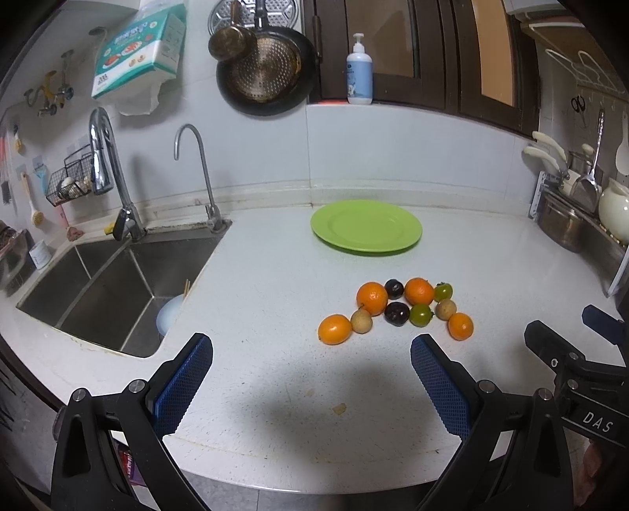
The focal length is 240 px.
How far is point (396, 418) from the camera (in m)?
0.18
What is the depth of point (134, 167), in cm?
51.8
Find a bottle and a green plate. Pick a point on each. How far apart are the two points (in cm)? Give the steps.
Bottle: pixel (359, 63), depth ~ 37.7 cm
Green plate: pixel (359, 226), depth ~ 46.9 cm
Gap across the image ~ 36.1 cm
Depth gap = 46.9 - 37.7 = 9.2 cm
Total distance = sqrt(gap across the image**2 + depth gap**2) = sqrt(36.1**2 + 9.2**2) = 37.3 cm
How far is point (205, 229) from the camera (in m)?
0.54
